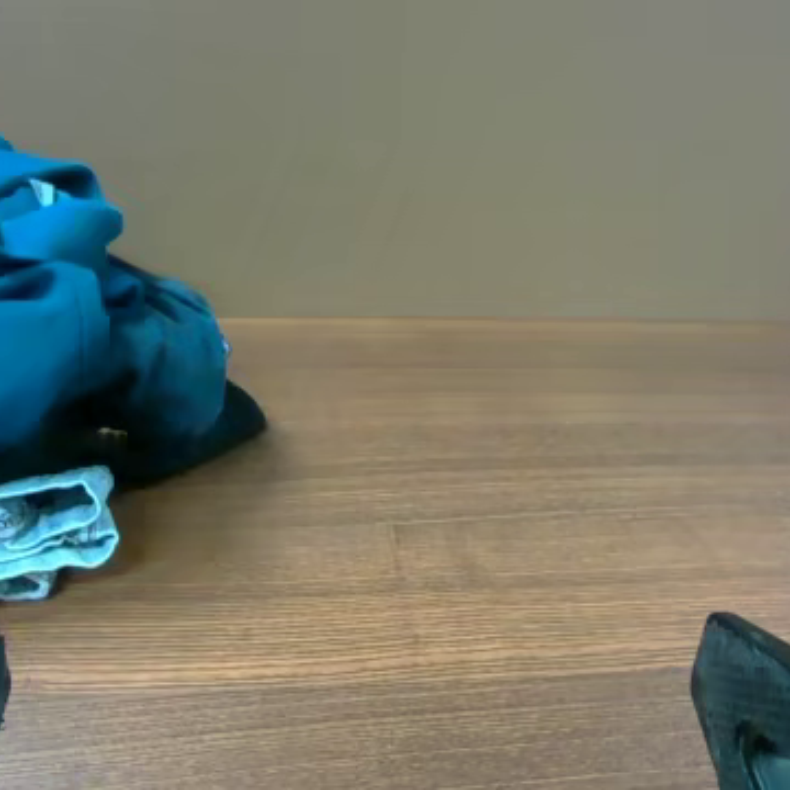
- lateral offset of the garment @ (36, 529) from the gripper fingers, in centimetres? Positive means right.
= -14.1
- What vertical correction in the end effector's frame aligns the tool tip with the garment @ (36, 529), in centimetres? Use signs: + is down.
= 11.8
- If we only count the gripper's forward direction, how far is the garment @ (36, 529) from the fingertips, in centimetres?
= 18.4
